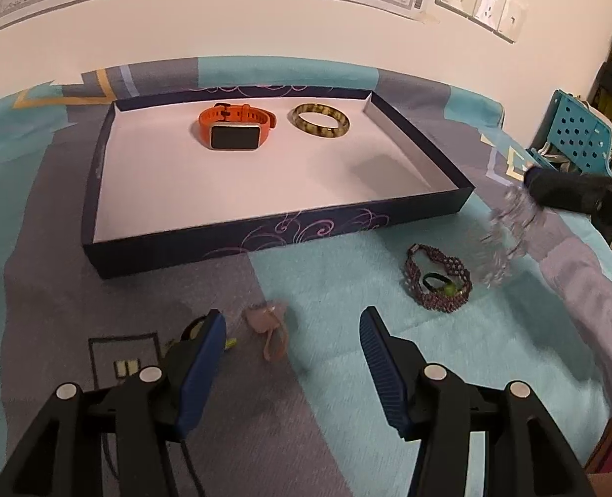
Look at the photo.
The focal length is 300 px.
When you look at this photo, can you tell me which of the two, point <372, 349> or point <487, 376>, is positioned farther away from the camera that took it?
point <487, 376>
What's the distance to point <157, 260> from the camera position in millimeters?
157
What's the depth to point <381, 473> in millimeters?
115
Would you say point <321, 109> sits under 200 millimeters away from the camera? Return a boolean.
False
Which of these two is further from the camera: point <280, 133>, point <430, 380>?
point <280, 133>
